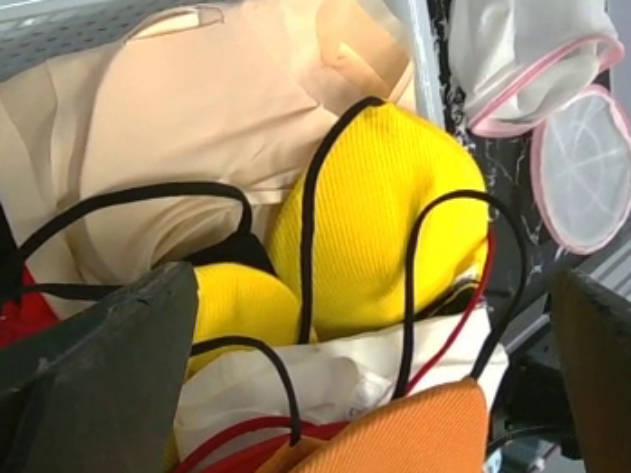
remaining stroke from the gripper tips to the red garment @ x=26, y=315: 1.7 in.
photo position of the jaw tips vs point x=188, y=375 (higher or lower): Higher.
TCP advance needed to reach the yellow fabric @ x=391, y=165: 4.4 in.
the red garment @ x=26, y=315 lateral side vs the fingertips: Left.
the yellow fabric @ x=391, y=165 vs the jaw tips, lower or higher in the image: Higher.
